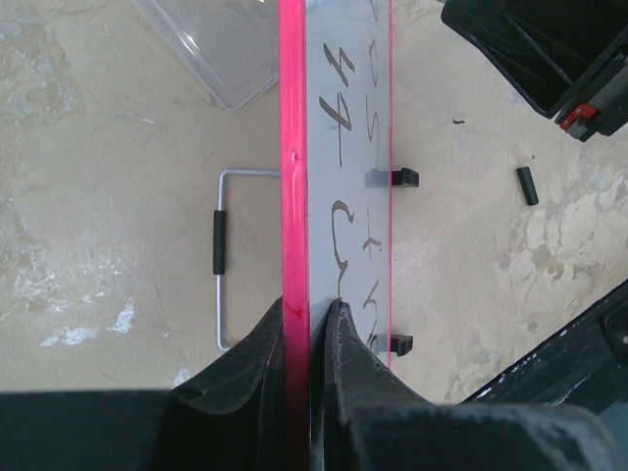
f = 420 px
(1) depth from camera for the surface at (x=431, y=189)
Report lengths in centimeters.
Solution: 40.0 centimeters
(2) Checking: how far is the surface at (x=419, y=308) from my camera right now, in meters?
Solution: 0.405 meters
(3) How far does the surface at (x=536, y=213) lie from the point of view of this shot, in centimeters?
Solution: 43.0 centimeters
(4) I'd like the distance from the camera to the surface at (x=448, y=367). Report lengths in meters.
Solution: 0.418 meters
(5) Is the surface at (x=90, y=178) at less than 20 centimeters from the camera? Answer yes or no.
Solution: No
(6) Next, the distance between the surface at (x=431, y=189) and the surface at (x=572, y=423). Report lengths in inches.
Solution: 15.1 inches
